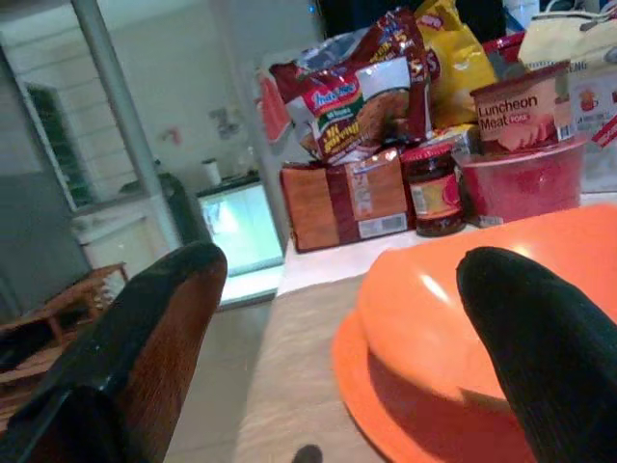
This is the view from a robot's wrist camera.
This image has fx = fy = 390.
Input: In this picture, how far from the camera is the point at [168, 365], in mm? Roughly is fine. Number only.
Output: 71
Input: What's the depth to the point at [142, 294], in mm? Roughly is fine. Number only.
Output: 70
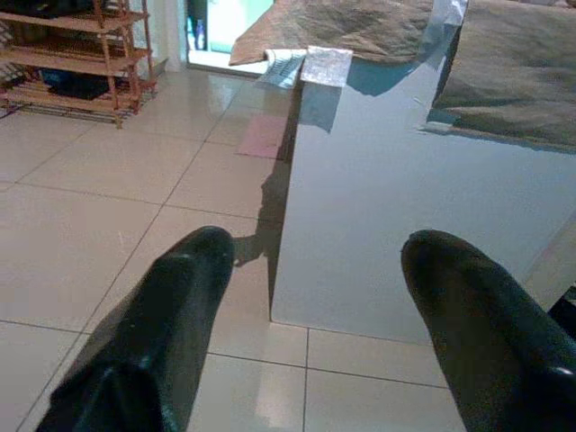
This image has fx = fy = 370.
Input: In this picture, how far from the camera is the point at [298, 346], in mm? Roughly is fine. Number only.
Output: 944
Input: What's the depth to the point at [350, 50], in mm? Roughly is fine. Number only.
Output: 552
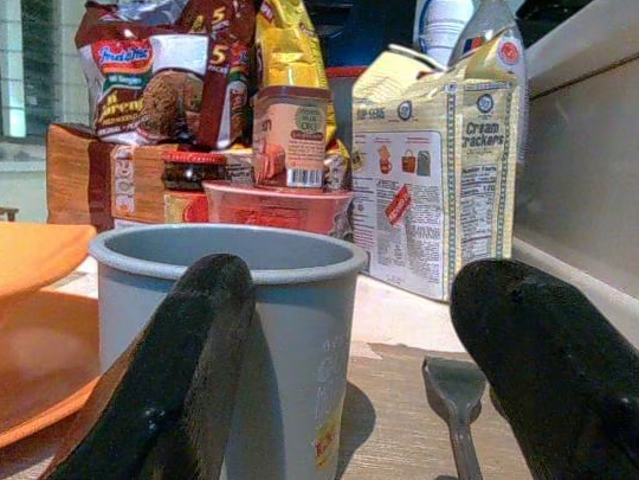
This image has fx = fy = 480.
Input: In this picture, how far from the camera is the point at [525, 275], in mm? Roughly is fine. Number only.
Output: 83
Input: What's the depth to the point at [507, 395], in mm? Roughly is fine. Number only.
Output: 85
